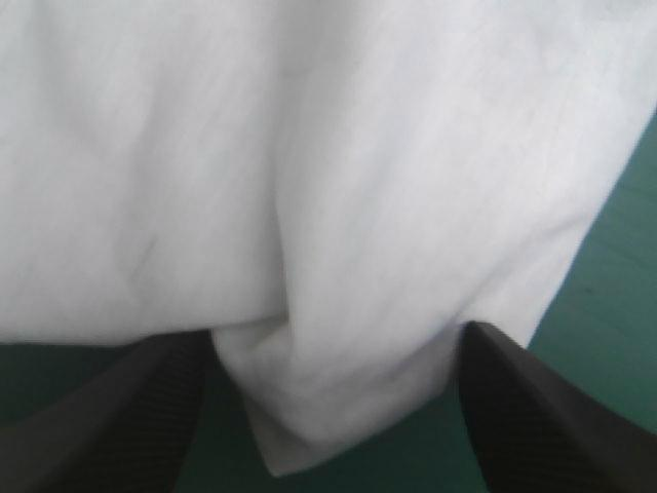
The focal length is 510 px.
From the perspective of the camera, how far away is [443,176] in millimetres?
107

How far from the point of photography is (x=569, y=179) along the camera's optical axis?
112 mm

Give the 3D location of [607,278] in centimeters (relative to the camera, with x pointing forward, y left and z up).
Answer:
(12.1, -6.6, -1.3)

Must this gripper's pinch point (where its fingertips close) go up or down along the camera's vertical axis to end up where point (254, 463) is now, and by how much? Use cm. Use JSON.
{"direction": "down", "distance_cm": 3.1}

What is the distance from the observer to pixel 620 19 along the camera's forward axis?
108 mm

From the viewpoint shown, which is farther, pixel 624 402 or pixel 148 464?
pixel 624 402

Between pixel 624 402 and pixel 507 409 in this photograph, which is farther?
pixel 624 402

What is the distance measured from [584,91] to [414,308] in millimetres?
60

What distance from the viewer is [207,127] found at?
0.108 meters

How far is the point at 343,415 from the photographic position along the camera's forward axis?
0.373 feet

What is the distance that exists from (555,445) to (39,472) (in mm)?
71

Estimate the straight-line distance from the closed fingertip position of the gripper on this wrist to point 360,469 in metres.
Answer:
0.033

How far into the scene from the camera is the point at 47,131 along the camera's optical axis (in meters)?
0.108

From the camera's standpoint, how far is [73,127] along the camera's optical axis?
0.353 ft

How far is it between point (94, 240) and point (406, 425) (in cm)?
8.7

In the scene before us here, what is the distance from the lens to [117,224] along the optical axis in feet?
0.369

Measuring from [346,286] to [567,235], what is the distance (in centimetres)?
5.4

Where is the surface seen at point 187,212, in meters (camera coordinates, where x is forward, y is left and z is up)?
(0.111, 0.031, 0.002)

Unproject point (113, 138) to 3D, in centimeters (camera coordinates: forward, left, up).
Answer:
(10.8, 4.5, 1.8)

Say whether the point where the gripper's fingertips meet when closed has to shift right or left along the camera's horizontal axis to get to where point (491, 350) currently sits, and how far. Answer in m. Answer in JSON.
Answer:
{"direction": "right", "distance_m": 0.032}

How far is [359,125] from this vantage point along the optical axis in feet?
0.327

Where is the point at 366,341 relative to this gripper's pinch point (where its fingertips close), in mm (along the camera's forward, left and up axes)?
(-18, -7, 8)

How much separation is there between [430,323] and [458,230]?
0.021 meters

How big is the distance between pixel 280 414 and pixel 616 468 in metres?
0.067
